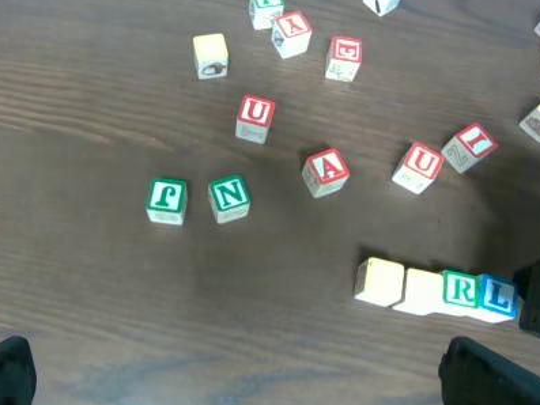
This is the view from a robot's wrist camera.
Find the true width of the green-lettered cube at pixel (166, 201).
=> Probably around 3.1 cm.
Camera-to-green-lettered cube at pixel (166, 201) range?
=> 37.2 cm.
